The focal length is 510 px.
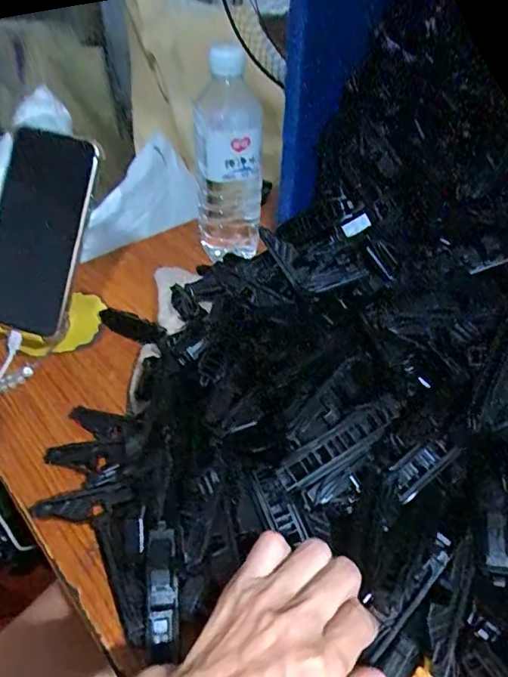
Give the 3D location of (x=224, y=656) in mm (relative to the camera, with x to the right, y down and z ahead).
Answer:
(-14, 144, 232)

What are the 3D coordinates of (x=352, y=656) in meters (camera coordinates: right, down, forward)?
(0.044, 0.143, 0.230)

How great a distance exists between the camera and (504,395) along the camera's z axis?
0.29 meters

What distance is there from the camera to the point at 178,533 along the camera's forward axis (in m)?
0.30

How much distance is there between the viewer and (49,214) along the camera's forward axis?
19.81 inches

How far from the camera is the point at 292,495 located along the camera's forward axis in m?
0.29

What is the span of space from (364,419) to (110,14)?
1.62m

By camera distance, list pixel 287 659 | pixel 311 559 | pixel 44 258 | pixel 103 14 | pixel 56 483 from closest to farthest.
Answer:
pixel 287 659 < pixel 311 559 < pixel 56 483 < pixel 44 258 < pixel 103 14

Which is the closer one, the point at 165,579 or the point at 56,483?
the point at 165,579

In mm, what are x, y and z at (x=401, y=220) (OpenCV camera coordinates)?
(109, -87, 378)

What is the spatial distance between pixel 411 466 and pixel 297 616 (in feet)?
0.37

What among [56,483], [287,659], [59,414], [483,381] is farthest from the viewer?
[59,414]

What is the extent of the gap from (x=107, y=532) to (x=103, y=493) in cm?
2.9

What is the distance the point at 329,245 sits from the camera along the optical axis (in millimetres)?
379

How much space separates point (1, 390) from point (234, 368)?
210 millimetres

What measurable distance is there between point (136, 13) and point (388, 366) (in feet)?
3.30

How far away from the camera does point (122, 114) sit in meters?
1.55

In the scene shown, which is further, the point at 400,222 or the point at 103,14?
the point at 103,14

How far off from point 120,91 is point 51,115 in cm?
51.6

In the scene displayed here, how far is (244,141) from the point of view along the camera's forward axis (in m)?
0.50

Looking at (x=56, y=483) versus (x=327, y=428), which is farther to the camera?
(x=56, y=483)

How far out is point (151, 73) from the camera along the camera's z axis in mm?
1139

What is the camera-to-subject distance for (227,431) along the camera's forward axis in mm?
333
